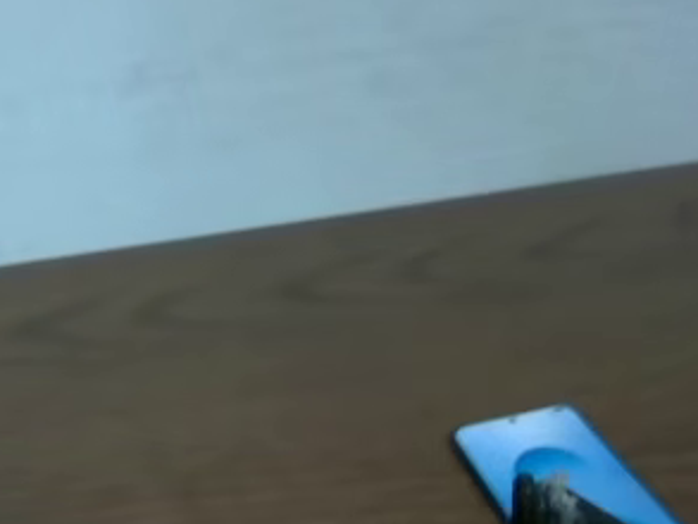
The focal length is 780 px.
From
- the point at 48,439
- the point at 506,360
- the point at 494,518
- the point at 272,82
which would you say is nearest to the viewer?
the point at 494,518

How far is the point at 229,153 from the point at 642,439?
0.352m

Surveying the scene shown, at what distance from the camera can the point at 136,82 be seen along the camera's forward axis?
570 mm

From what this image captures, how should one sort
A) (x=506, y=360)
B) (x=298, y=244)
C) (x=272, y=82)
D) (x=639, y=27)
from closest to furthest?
(x=506, y=360), (x=272, y=82), (x=298, y=244), (x=639, y=27)

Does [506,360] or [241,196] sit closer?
[506,360]

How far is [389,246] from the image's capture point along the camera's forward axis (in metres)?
0.647

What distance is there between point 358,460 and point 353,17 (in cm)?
34.2

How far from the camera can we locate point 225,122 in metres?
0.610

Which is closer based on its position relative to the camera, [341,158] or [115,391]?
[115,391]

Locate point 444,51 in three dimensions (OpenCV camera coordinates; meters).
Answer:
(0.073, -0.170, 0.648)

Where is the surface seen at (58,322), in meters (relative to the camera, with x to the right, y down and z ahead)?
(-0.212, 0.045, 0.542)

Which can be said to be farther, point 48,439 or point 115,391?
point 115,391

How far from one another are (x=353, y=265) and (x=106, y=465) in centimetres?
26.5

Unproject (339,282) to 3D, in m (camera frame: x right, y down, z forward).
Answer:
(-0.010, 0.015, 0.598)

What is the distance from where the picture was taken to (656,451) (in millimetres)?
459

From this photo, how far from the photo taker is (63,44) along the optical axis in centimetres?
53.8

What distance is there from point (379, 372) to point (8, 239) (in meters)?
0.319

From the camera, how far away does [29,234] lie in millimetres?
598

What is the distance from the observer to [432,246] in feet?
2.127

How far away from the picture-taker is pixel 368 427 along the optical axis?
0.465 m

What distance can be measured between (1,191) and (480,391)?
382mm

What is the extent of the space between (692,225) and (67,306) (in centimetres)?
50.1

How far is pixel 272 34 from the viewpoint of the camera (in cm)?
59.0
